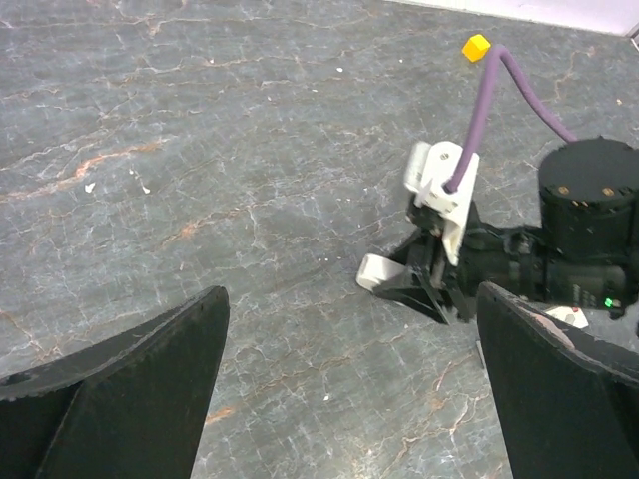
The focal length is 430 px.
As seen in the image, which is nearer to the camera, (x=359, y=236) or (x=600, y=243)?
(x=600, y=243)

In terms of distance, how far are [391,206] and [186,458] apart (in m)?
0.397

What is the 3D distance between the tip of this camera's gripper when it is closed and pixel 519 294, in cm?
19.7

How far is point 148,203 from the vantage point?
0.420 m

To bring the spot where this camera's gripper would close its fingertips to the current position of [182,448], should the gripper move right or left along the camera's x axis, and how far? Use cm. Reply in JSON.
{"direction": "left", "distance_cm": 4.5}

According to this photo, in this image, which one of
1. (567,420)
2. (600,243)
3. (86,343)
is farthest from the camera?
(86,343)

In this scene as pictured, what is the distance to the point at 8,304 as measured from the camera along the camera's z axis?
1.174 ft

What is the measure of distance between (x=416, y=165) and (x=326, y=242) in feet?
0.629

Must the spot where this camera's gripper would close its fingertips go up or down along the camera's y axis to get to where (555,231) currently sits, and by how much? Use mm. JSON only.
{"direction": "up", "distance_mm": 24}

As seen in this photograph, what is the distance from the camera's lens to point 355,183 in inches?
19.05

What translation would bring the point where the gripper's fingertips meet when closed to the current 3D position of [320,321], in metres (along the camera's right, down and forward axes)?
(-0.009, 0.058, 0.258)

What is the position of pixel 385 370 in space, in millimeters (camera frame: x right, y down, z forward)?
(63, 123, 400)

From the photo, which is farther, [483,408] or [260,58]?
[260,58]

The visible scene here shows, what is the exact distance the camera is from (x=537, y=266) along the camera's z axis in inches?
11.17

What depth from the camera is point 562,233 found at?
0.809 feet

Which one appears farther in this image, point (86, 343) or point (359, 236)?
point (359, 236)

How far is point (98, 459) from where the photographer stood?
7.7 centimetres

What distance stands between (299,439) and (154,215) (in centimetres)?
24.0

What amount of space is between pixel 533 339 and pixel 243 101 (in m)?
0.459

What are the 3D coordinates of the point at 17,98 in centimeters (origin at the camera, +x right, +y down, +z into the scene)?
(-28.8, -13.5, 43.6)

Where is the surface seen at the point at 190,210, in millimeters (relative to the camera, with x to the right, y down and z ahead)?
(-123, -28, 426)

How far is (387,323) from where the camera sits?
1.380ft

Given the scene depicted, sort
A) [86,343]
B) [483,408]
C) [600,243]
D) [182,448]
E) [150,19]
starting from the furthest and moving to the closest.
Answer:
1. [150,19]
2. [483,408]
3. [86,343]
4. [600,243]
5. [182,448]

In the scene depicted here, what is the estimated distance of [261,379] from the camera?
14.72 inches

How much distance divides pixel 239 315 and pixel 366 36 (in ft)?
1.400

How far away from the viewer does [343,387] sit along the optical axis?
386 millimetres

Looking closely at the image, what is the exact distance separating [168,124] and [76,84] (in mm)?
98
